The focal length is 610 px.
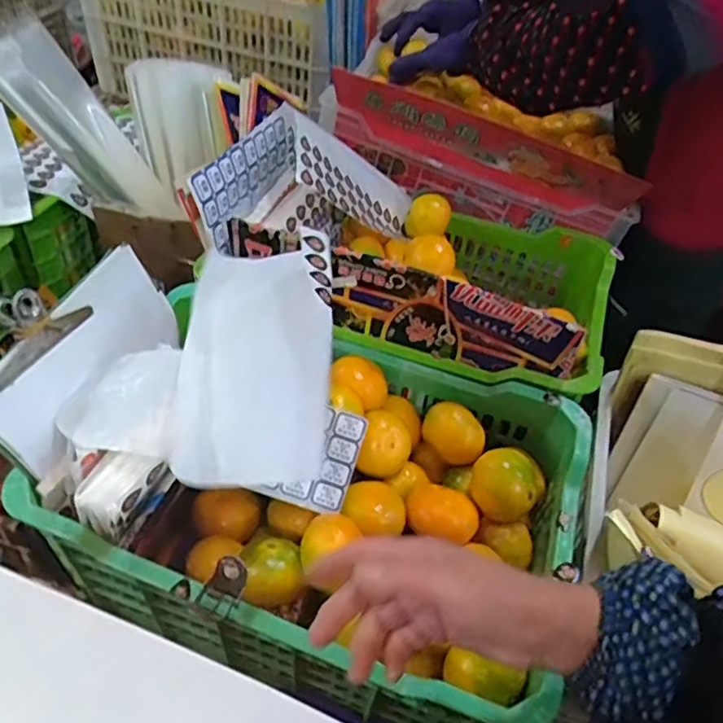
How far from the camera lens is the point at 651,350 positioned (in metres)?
0.71

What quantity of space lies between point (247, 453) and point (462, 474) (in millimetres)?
250

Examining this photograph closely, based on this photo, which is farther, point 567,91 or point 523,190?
point 523,190

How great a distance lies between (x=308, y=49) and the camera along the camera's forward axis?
139.5cm

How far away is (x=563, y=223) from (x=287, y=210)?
0.49 m

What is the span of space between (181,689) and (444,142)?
86.0 cm

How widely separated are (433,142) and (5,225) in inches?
24.81

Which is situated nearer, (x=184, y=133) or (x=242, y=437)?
(x=242, y=437)

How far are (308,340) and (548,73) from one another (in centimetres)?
56.5

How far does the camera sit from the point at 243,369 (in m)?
0.52

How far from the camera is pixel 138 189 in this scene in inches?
31.60

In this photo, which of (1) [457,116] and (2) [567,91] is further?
(1) [457,116]

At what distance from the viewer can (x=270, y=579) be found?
1.733 ft

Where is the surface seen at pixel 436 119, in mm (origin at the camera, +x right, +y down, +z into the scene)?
(115, -369, 935)

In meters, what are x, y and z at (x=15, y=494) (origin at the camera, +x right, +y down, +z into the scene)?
(-0.285, 0.110, 0.506)

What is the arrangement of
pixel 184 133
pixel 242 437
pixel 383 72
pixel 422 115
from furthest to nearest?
pixel 383 72 → pixel 422 115 → pixel 184 133 → pixel 242 437

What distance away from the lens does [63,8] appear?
2394 mm

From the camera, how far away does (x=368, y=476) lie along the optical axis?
61.9 centimetres

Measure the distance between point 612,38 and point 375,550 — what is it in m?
0.73

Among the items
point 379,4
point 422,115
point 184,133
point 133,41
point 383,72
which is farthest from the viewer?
point 133,41

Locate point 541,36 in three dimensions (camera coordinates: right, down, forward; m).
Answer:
(0.240, -0.435, 0.822)

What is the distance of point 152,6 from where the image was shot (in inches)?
56.45

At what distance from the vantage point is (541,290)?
40.82 inches
